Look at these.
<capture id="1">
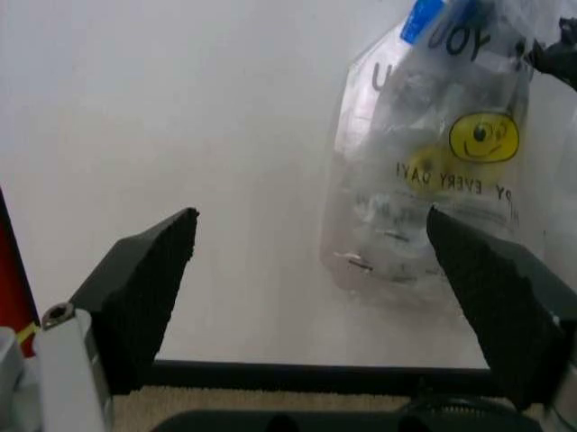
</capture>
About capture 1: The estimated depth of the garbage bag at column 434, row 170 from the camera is 433 mm.
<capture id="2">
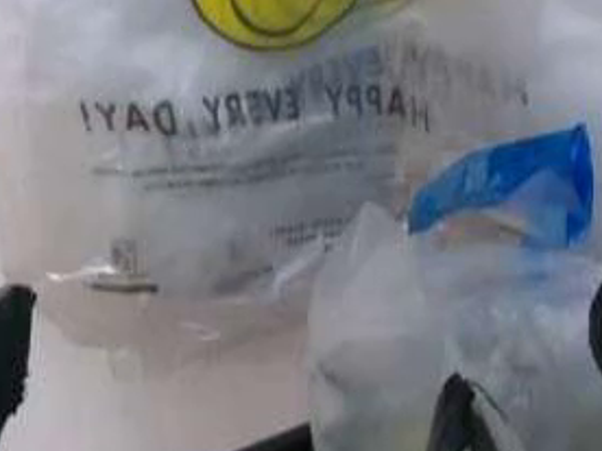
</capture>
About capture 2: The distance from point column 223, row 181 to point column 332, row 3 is 97 mm.
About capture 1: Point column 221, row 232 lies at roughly 527 mm from the camera.
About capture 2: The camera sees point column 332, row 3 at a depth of 411 mm.
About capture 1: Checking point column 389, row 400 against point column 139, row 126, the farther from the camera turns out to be point column 389, row 400.
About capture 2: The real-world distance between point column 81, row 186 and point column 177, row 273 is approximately 66 mm.
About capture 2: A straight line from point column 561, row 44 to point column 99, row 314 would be 272 mm long.
